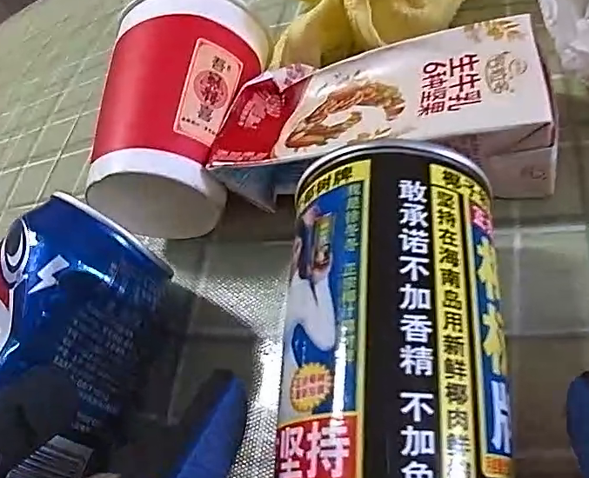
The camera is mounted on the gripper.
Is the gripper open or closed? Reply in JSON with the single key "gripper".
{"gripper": "open"}
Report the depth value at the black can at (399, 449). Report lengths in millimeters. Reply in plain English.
92 millimetres.
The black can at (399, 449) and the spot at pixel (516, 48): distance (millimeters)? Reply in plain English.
Estimated: 121 millimetres.
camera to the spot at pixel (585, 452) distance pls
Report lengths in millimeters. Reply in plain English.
Depth: 89 millimetres.
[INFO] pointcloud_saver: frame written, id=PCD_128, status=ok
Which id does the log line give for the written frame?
The log line gives the id PCD_128.
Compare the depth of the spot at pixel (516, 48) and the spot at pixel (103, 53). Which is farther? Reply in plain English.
My answer is the spot at pixel (103, 53).
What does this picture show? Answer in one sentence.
It shows a close view of drink containers, including two cans, a paper cup and a carton, with a yellow cloth behind them.
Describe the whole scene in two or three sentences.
A black can with yellow, blue and white Chinese printing stands in front, with a shiny blue can to its left. Behind them are a red and white paper cup, a red and cream carton lying on its side, and a yellow cloth. Parts of the gripper, black and blue, show at the lower left and right edges.
